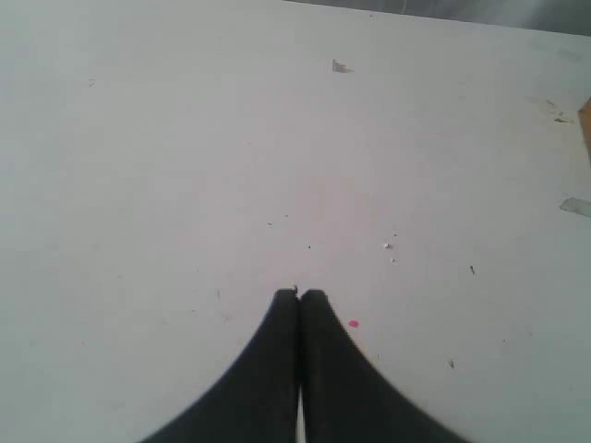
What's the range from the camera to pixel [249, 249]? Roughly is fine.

30 centimeters

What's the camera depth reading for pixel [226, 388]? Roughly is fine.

7 centimeters

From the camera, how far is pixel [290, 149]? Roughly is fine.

39 centimeters

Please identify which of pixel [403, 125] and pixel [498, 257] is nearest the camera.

pixel [498, 257]

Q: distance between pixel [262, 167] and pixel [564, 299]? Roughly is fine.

23 centimeters

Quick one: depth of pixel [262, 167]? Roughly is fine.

37 centimeters

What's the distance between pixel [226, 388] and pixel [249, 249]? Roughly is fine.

23 centimeters

